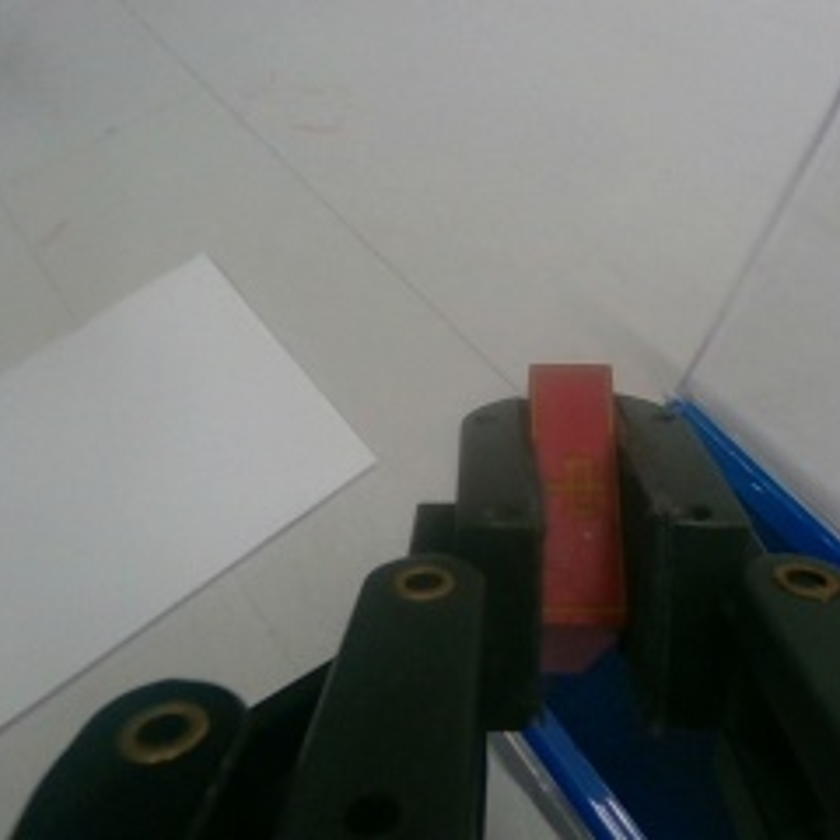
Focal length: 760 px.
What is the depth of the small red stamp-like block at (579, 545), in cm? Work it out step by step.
Actual size ≈ 4.1 cm
Edges: (570, 367), (586, 667)
Size in the image = √((586 - 570)² + (667 - 367)²) = 300 px
Depth = focal length · actual size / size in the image = 760 · 4.1 / 300 = 10.4 cm
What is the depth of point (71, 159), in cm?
29.5
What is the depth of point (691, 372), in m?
0.219
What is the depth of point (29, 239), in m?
0.271
